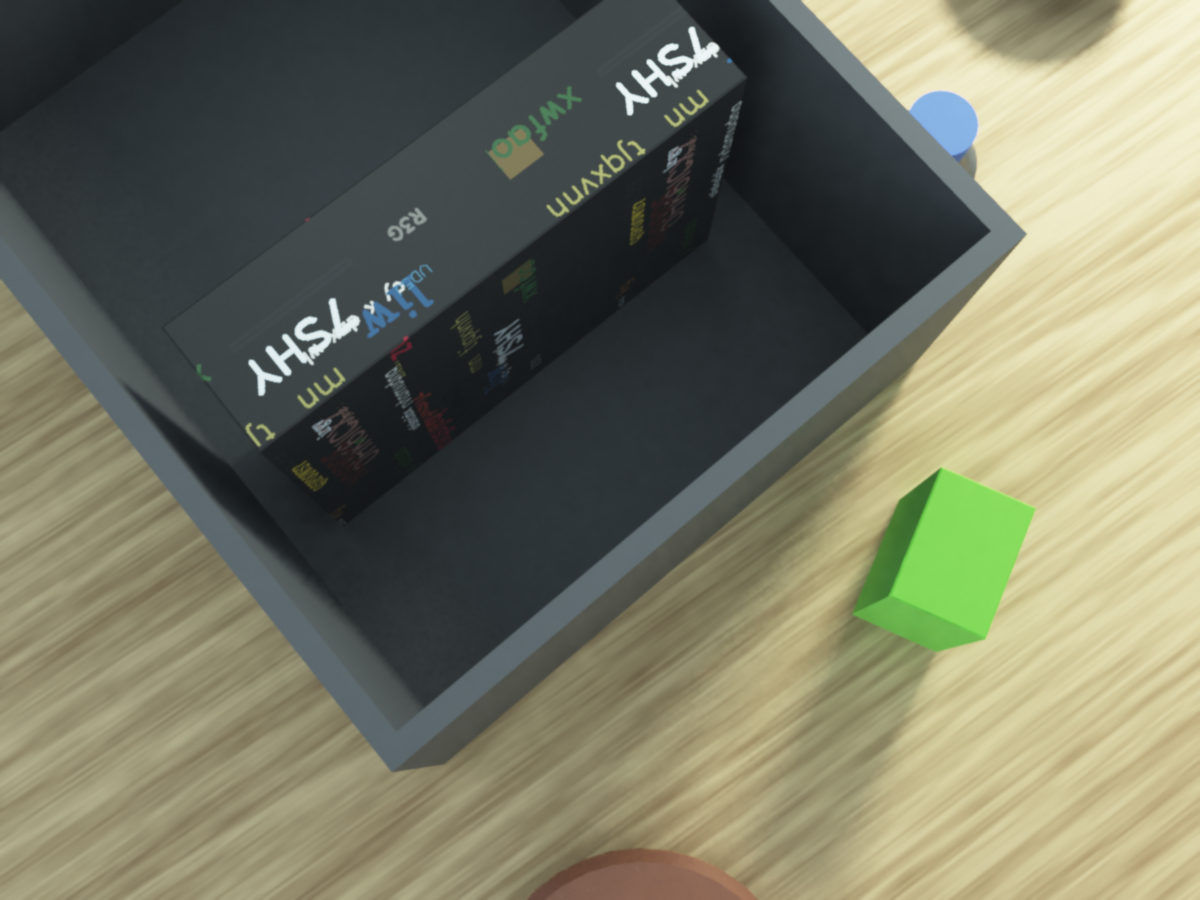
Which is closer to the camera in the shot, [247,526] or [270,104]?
[247,526]

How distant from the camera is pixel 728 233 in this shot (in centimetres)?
66.9

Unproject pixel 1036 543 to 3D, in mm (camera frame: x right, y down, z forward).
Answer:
(210, 45, 639)

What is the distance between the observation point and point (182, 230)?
666 mm

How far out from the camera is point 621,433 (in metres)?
0.646

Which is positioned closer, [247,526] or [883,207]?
[247,526]

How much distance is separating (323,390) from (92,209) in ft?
0.876

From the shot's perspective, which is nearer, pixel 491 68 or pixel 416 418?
pixel 416 418

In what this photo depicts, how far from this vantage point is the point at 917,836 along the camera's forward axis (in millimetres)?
609

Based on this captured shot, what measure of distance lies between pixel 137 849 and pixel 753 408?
1.158 feet

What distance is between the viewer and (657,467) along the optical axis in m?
0.642

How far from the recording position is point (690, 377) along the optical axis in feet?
2.140

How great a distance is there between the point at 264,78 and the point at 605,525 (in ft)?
0.957

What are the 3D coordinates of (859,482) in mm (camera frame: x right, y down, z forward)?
(126, 16, 645)

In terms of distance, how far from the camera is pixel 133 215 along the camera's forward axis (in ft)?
2.190

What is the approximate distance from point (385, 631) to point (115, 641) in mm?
127

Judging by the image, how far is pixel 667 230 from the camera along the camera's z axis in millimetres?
602
